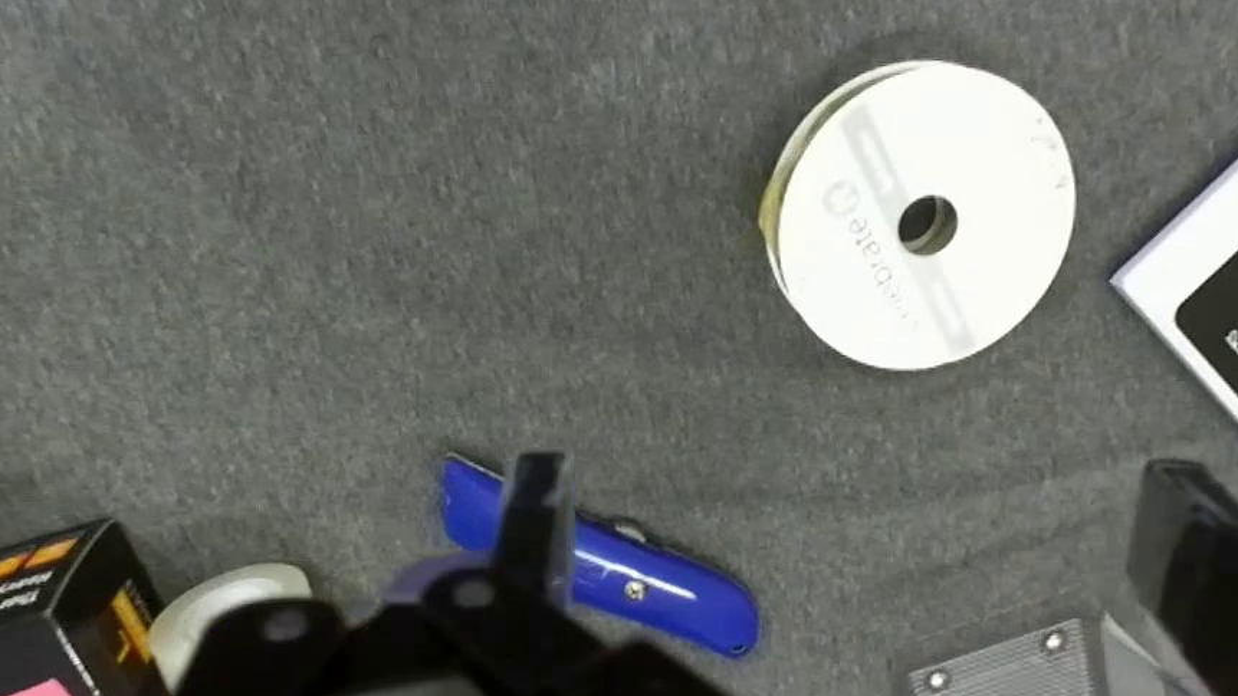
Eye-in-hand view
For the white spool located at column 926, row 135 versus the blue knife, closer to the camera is the white spool.
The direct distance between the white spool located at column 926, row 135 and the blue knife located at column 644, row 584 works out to 19 centimetres.
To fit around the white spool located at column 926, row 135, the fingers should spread 10 centimetres.
